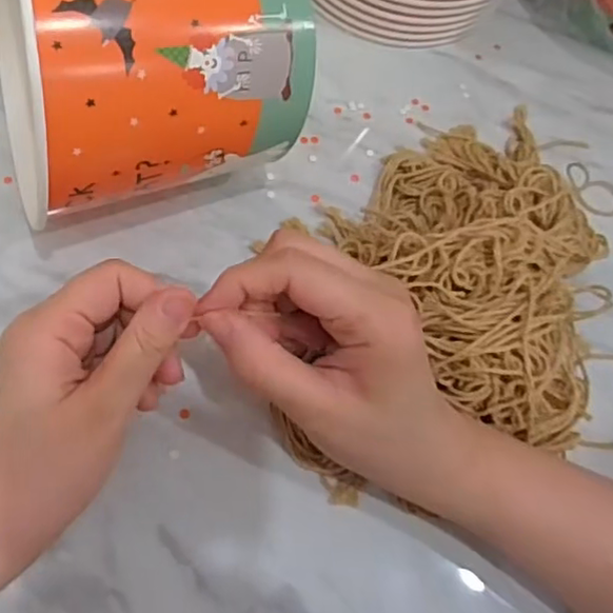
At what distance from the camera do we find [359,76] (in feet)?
1.453

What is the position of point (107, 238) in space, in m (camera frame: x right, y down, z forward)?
(-0.117, -0.040, 0.359)

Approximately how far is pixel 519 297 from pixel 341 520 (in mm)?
139

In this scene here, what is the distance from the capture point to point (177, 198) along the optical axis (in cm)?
37.8

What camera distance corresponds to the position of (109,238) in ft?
1.178

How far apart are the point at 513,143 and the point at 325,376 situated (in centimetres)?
24.8

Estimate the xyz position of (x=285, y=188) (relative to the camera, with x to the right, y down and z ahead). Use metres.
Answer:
(-0.015, -0.075, 0.397)

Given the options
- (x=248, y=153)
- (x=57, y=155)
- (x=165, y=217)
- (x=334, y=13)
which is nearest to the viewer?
(x=57, y=155)

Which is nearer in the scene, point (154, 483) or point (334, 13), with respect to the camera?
point (154, 483)

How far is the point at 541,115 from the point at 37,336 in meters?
0.373

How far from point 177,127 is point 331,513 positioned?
204mm

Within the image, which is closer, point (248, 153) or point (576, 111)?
point (248, 153)

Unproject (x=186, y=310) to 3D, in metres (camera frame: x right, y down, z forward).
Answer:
(-0.051, 0.001, 0.267)

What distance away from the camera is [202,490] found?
33.4cm

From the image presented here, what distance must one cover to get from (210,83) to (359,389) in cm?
14.3

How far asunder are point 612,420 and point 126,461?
10.24 inches

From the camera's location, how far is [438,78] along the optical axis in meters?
0.455

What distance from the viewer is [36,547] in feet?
0.799

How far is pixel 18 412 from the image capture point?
0.240 m

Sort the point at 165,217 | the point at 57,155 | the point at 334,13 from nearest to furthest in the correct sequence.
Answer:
the point at 57,155 < the point at 165,217 < the point at 334,13

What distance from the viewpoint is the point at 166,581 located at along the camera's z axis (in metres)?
0.320

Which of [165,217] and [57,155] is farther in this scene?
[165,217]

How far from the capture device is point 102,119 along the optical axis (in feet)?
0.815
